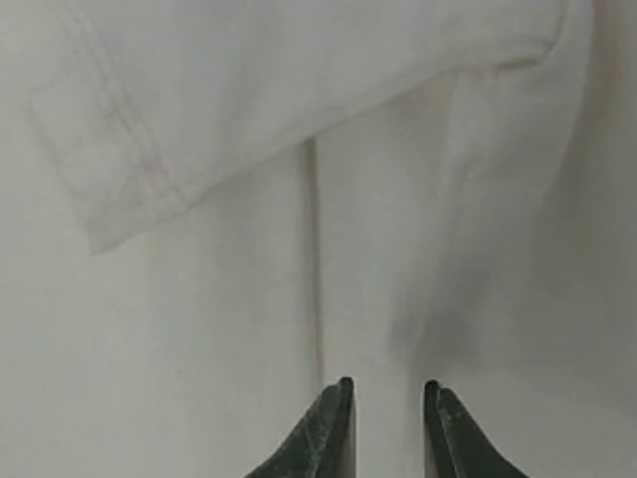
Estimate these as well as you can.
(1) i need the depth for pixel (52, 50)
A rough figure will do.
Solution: 16 cm
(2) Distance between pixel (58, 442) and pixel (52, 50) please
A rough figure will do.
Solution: 9 cm
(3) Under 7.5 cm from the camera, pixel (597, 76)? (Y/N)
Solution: N
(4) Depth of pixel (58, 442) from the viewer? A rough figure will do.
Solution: 20 cm
